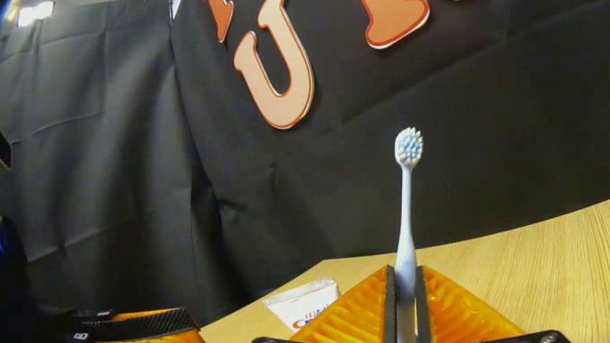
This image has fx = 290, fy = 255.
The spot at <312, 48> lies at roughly 51 centimetres from the camera.
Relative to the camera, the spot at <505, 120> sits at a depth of 31 centimetres.
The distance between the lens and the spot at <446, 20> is 31 centimetres.
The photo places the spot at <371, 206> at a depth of 55 centimetres.
